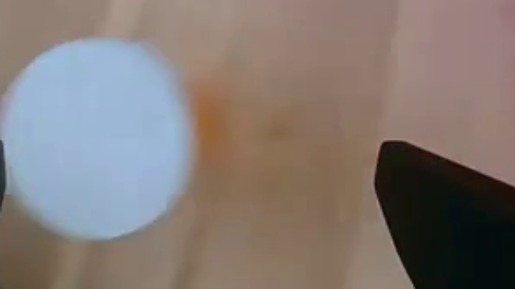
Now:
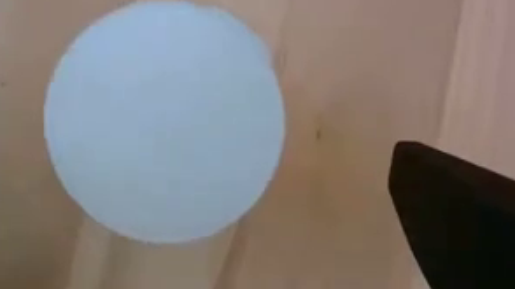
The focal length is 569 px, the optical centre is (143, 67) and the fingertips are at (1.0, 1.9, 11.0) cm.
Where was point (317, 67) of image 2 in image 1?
[268, 69]
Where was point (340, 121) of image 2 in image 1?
[292, 118]
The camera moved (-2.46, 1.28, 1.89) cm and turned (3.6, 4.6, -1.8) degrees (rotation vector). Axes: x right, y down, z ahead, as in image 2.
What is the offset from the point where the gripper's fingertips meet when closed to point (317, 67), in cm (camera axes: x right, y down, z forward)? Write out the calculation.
Same point in image 1: (268, 69)
Lens distortion: small
Without the rotation = (268, 69) rotated by (-3.6, -4.6, 1.8) degrees = (220, 108)
Shift in x = 220 − 317 = -97 px
Pixels from centre = 220 − 143 = 77 px
Depth = (focal length × move right − pixels from centre × move ahead) ÷ shift = (569 × (-2.46) − 77 × 1.89) ÷ (-97) = (-1399.74 − 145.53) ÷ (-97) = -1545.27 ÷ (-97) = 15.9 cm
Right of the camera = (x − centre x) × depth ÷ focal length = (317 − 143) × 15.9 ÷ 569 = 4.9 cm
Down from the camera = (y − centre y) × depth ÷ focal length = (67 − 67) × 15.9 ÷ 569 = 0.0 cm
From the fingertips = (right, down, depth) − fingertips = (4.9, 0.0, 15.9) − (1.0, 1.9, 11.0) = (3.9, -1.9, 4.9) cm
If I closed now, would that point be between the fingertips? no
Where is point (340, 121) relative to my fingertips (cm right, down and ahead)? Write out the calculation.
Same point in image 1: (292, 118)
Lens distortion: small
Without the rotation = (292, 118) rotated by (-3.6, -4.6, 1.8) degrees = (243, 157)
Shift in x = 243 − 340 = -97 px
Pixels from centre = 243 − 143 = 100 px
Depth = (focal length × move right − pixels from centre × move ahead) ÷ shift = (569 × (-2.46) − 100 × 1.89) ÷ (-97) = (-1399.74 − 189) ÷ (-97) = -1588.74 ÷ (-97) = 16.4 cm
Right of the camera = (x − centre x) × depth ÷ focal length = (340 − 143) × 16.4 ÷ 569 = 5.7 cm
Down from the camera = (y − centre y) × depth ÷ focal length = (121 − 67) × 16.4 ÷ 569 = 1.6 cm
From the fingertips = (right, down, depth) − fingertips = (5.7, 1.6, 16.4) − (1.0, 1.9, 11.0) = (4.7, -0.3, 5.4) cm
If I closed now, would that point be between the fingertips? no
